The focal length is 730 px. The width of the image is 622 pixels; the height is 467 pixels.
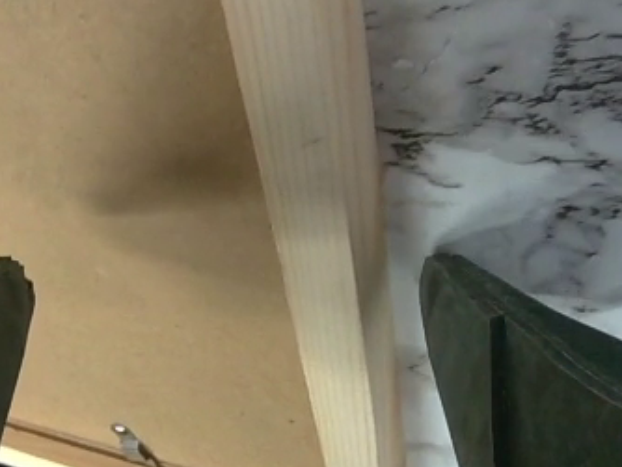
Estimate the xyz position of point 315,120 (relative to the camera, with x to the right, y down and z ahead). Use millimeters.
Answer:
(1, -18, 114)

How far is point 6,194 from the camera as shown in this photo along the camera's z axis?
17.2cm

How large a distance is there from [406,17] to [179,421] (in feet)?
0.479

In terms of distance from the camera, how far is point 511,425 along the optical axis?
0.350 ft

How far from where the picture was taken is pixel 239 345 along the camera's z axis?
0.600 ft

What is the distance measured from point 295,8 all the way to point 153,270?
89 millimetres

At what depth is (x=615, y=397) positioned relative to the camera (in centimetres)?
8.0

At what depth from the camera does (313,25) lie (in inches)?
4.06

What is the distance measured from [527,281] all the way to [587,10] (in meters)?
0.059

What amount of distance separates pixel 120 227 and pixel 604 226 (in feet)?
0.333

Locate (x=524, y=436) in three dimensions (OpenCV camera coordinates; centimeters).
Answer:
(2.8, 2.7, 10.2)

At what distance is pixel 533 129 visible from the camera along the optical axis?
0.409 ft

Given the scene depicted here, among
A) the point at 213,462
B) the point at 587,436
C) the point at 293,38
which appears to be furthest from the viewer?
the point at 213,462

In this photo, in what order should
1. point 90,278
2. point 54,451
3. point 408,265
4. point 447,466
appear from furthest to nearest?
point 54,451 → point 447,466 → point 90,278 → point 408,265

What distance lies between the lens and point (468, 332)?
12.5 centimetres

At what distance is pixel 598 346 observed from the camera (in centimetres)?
9.7

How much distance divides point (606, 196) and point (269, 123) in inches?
2.36

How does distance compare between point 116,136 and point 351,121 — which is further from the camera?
point 116,136

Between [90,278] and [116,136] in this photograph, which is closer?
[116,136]

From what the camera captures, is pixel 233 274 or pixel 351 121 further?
pixel 233 274

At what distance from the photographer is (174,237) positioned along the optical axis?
16.3 cm

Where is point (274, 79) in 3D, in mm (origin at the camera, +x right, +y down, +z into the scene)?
(-6, -24, 111)

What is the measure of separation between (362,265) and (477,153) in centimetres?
2.9
